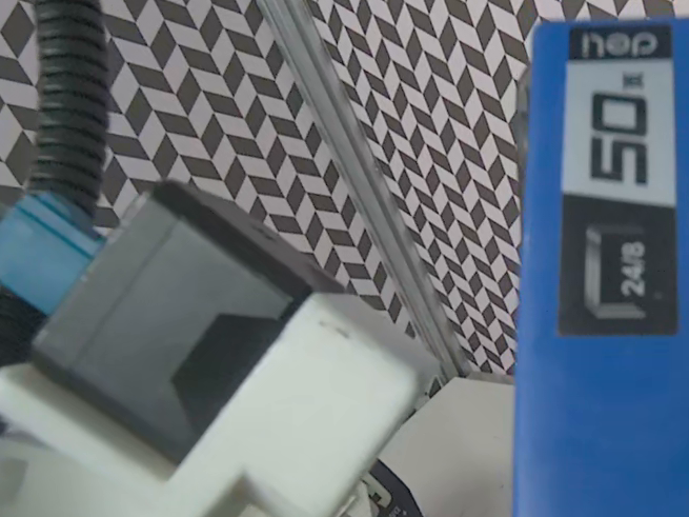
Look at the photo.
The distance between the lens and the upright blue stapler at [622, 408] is 68 mm.
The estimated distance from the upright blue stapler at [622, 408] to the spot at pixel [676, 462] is 8 mm.
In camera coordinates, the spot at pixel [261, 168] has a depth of 801 mm.
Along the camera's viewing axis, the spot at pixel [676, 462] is 64 mm out.
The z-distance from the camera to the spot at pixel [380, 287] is 865 mm.
